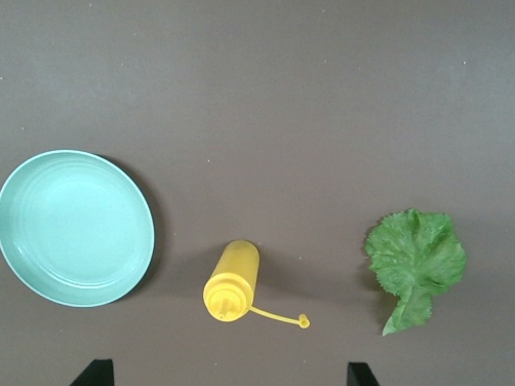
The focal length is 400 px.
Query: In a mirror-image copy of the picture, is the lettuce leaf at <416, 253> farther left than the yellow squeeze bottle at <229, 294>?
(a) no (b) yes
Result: (b)
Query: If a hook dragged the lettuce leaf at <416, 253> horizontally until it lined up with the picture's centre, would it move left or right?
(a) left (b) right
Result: (a)
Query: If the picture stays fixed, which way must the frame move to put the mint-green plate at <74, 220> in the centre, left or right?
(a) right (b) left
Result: (b)
